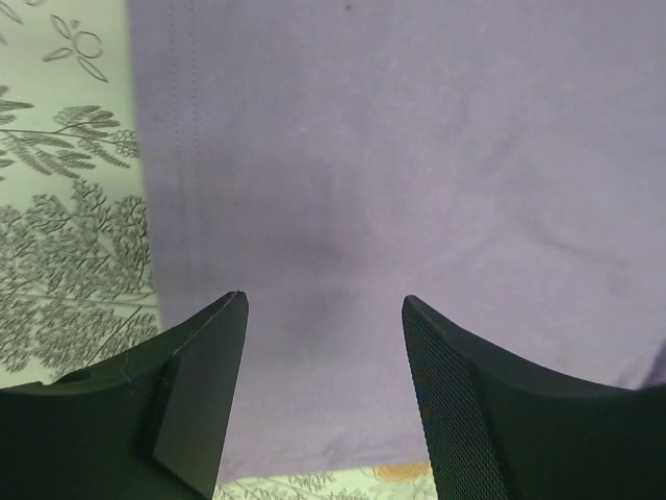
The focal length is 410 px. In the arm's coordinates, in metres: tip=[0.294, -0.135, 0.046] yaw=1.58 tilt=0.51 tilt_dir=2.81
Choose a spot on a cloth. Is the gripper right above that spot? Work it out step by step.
Cloth: at (352, 155)
Where the gripper would land: (309, 268)
Gap right in the image ≈ 0.017 m
Gap up in the image ≈ 0.048 m
Image right, in the arm's axes = (cos(yaw), sin(yaw)) = (cos(1.58), sin(1.58)) = (-0.009, 1.000)
Image up, in the arm's axes = (-sin(yaw), cos(yaw)) = (-1.000, -0.009)
Move = gap right · image right + gap up · image up = 0.017 · (-0.009, 1.000) + 0.048 · (-1.000, -0.009) = (-0.048, 0.017) m
Target = tip + move = (0.294, -0.135) + (-0.048, 0.017) = (0.246, -0.118) m
Distance to move = √((-0.048)² + 0.017²) = 0.051 m
Lined up (within 0.02 m)? 0.051 ≥ 0.02, so no
